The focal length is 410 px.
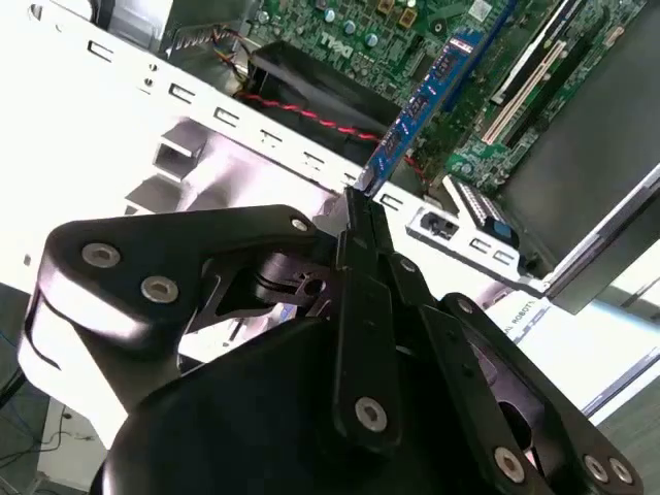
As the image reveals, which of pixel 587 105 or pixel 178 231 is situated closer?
pixel 178 231

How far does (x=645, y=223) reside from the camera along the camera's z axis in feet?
0.66

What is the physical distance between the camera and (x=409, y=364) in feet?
0.30

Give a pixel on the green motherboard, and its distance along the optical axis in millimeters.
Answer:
(340, 25), 302 millimeters

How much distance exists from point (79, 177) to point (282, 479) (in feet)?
1.37

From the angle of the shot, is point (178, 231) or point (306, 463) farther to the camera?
point (178, 231)

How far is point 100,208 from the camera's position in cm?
40.8

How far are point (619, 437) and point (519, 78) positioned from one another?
2.19 metres

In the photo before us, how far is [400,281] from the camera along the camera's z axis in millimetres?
119

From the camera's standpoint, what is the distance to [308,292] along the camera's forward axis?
0.383 feet

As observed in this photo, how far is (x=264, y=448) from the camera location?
0.06 m

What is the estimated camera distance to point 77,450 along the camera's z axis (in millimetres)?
1822

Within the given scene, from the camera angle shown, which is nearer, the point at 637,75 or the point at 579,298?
the point at 579,298

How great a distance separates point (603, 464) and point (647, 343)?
1.537ft

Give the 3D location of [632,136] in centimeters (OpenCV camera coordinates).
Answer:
(18.7, -6.6, 24.8)

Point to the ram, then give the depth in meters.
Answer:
[423,98], 0.153 meters

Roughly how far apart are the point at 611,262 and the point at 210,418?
0.745 ft

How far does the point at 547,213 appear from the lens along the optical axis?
290mm

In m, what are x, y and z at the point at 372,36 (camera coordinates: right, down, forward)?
(0.033, -0.155, 0.303)
